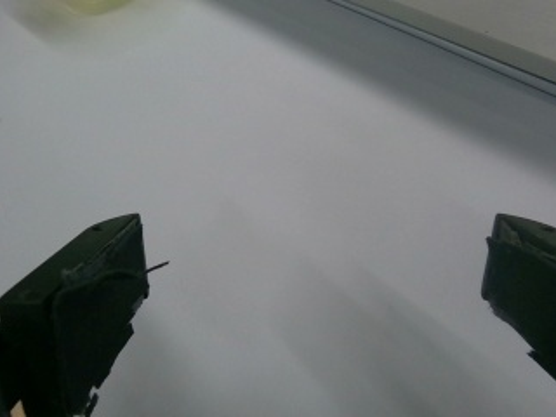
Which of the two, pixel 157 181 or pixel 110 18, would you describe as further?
pixel 110 18

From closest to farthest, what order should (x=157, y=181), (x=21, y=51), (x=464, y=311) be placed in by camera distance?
(x=464, y=311), (x=157, y=181), (x=21, y=51)

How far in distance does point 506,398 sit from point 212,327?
0.100m

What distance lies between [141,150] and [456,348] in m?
0.165

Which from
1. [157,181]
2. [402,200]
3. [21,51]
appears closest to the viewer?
[402,200]

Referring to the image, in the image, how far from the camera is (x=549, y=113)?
0.553 ft

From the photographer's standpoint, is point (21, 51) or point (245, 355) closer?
point (245, 355)

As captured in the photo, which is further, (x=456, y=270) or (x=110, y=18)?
(x=110, y=18)

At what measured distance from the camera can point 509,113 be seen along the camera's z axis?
0.172 meters

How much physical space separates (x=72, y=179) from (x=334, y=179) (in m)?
0.130

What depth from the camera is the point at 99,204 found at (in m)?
0.178

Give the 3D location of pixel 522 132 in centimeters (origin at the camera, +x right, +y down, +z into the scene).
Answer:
(10.8, -3.4, 16.6)

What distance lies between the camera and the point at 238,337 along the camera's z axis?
138mm

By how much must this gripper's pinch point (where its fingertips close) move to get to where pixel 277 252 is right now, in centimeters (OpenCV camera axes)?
(-1.0, 1.2, 4.1)

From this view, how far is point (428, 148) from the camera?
169 millimetres

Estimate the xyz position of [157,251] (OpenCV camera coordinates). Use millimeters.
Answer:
(-51, 18, 161)

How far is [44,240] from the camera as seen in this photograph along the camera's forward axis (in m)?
0.172

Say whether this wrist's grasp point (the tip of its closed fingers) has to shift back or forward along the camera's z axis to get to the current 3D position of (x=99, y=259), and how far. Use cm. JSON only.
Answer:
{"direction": "back", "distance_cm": 4.1}

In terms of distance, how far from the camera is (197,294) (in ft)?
0.488

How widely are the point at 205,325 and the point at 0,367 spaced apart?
0.282ft

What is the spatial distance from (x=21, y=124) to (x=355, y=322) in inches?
8.34

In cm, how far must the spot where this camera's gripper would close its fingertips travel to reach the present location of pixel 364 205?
5.4

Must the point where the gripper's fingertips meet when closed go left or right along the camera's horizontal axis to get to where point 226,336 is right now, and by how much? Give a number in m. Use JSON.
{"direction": "left", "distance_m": 0.028}

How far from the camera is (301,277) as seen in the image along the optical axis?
0.147m

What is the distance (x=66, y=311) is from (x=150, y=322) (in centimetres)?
8.9

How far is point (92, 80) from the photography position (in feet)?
0.748

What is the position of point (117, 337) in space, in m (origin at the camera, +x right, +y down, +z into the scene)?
(-0.033, 0.026, 0.077)
